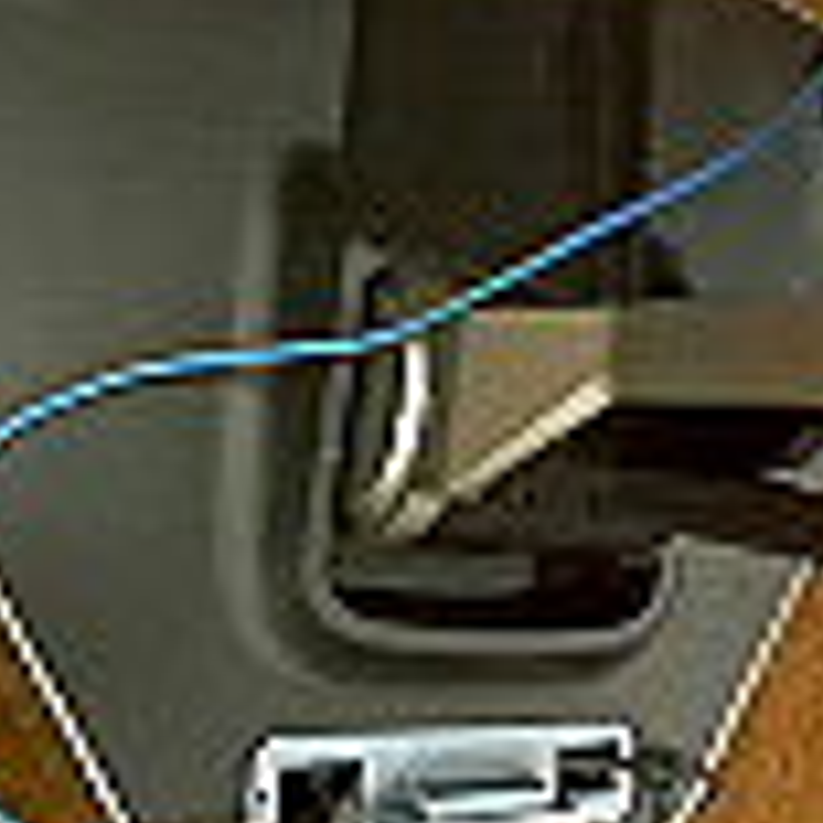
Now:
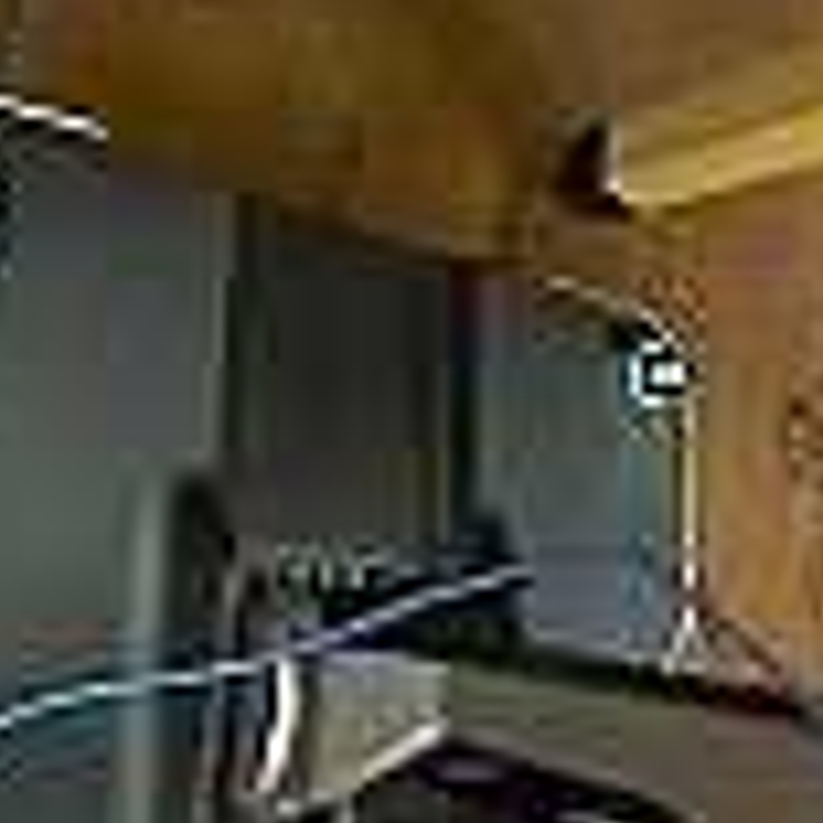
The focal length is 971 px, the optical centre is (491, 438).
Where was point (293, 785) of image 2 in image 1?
[422, 477]
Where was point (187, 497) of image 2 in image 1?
[306, 176]
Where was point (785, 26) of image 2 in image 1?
out of view
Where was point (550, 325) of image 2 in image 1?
[740, 35]
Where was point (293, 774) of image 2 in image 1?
[422, 466]
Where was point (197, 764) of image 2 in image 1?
[315, 467]
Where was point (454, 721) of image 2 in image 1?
[624, 380]
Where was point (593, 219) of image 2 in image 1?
out of view
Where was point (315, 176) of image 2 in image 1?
out of view
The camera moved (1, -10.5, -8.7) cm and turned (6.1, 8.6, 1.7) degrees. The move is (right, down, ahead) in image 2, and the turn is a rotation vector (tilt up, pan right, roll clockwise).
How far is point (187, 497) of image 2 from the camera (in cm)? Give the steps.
Match in image 1: (306, 176)
Lens distortion: small
With the camera's turn undone = (306, 176) rotated by (-6.1, -8.6, -1.7) degrees = (149, 284)
Disparity in y = 284 - 497 = -213 px
Pixels from centre = 284 - 438 = -154 px
Depth = (focal length · move down - pixels from centre · move ahead) / disparity = (971 · (-10.5) - (-154) · (-8.7)) / (-213) = (-10195.5 - 1339.8) / (-213) = -11535.3 / (-213) = 54.2 cm
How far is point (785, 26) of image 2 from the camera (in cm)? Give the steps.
Match in image 1: out of view, so can't triangulate
Depth ≈ 140.7 cm
